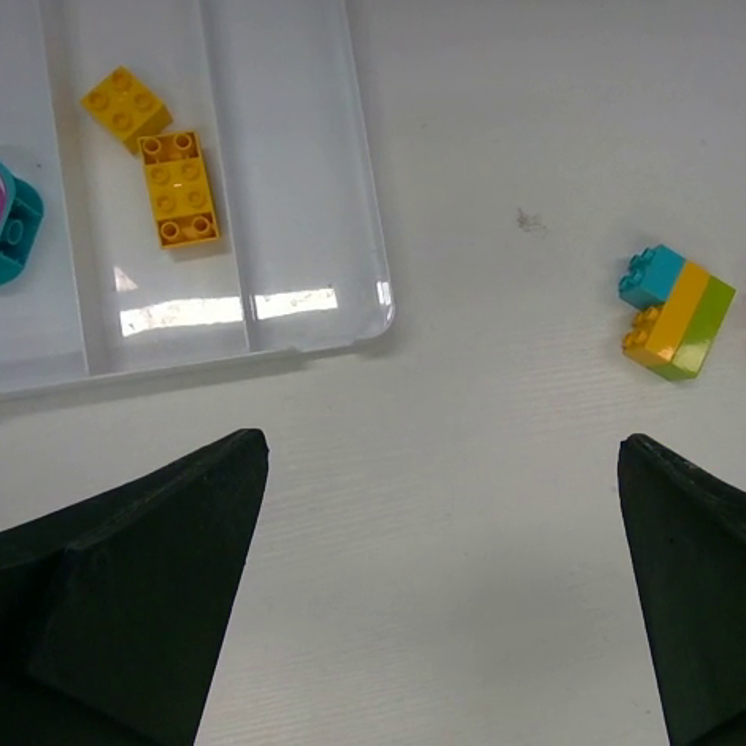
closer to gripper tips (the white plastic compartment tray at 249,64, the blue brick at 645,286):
the blue brick
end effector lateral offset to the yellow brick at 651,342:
right 11.8 cm
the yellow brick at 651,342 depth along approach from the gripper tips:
16.8 cm
